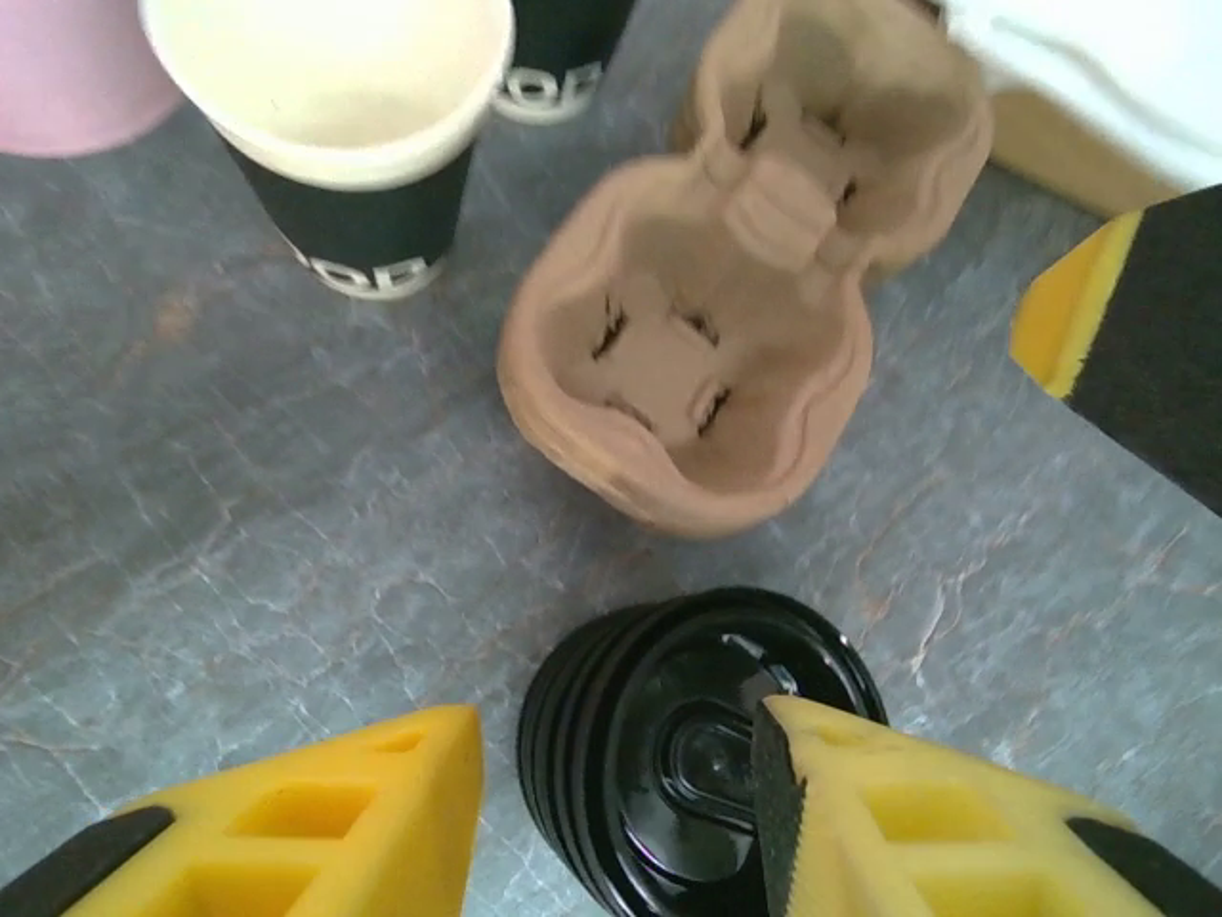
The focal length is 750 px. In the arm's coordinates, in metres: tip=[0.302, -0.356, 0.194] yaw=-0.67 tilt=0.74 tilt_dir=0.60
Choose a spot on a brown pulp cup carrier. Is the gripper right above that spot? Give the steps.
Brown pulp cup carrier: pixel (716, 335)
Going straight down, the gripper lands at: (485, 682)
Offset right in the picture ≈ 0.077 m
Offset up in the picture ≈ 0.121 m
Picture right, in the arm's axes = (cos(yaw), sin(yaw)) = (cos(-0.67), sin(-0.67)) = (0.784, -0.621)
Picture up, in the arm's axes = (-sin(yaw), cos(yaw)) = (0.621, 0.784)
Move = offset right × picture right + offset up × picture up = 0.077 × (0.784, -0.621) + 0.121 × (0.621, 0.784) = (0.136, 0.047) m
New position = tip + move = (0.302, -0.356) + (0.136, 0.047) = (0.438, -0.309) m
Length of the move = √(0.136² + 0.047²) = 0.144 m
Lined up (within 0.02 m)? 0.144 ≥ 0.02, so no
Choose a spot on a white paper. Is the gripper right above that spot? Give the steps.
White paper: pixel (1096, 79)
Going straight down, the gripper lands at: (485, 682)
Offset right in the picture ≈ 0.217 m
Offset up in the picture ≈ 0.219 m
Picture right, in the arm's axes = (cos(yaw), sin(yaw)) = (cos(-0.67), sin(-0.67)) = (0.784, -0.621)
Picture up, in the arm's axes = (-sin(yaw), cos(yaw)) = (0.621, 0.784)
Move = offset right × picture right + offset up × picture up = 0.217 × (0.784, -0.621) + 0.219 × (0.621, 0.784) = (0.306, 0.037) m
New position = tip + move = (0.302, -0.356) + (0.306, 0.037) = (0.608, -0.319) m
Length of the move = √(0.306² + 0.037²) = 0.308 m
Lined up (within 0.02 m)? 0.308 ≥ 0.02, so no
